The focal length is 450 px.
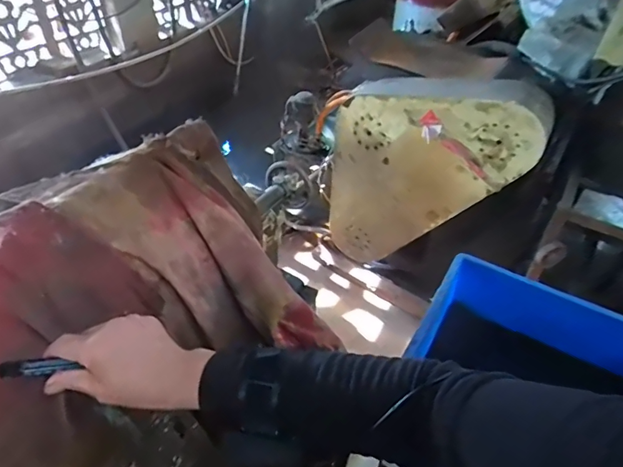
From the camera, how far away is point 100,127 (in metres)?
2.291

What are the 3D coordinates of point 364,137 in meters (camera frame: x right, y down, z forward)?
(0.169, -0.307, 1.423)

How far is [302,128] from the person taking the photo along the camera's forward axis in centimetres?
212.8

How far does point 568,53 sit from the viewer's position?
4.050 ft

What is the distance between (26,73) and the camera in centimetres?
213.4

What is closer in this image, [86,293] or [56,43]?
[86,293]

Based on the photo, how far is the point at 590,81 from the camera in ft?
4.151

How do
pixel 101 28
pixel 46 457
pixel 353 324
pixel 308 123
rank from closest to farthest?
pixel 46 457 → pixel 353 324 → pixel 308 123 → pixel 101 28

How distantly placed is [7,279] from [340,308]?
1.518 meters

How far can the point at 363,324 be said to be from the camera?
175.3cm

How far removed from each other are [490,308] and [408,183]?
0.586m

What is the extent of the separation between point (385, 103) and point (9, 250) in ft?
3.574

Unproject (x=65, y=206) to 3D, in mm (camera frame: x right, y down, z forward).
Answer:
(-265, -29, 481)

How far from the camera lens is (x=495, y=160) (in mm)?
1268

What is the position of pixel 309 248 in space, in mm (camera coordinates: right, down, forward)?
(-9, 66, 2026)

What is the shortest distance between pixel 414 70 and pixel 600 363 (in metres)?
1.031

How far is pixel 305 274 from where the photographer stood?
6.447ft

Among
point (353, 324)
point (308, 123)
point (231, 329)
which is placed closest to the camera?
point (231, 329)

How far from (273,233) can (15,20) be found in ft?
6.566

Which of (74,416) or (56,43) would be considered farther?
(56,43)

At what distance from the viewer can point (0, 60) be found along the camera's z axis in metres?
2.049

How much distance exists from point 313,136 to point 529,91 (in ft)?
3.555

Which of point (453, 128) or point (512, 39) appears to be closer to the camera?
point (453, 128)
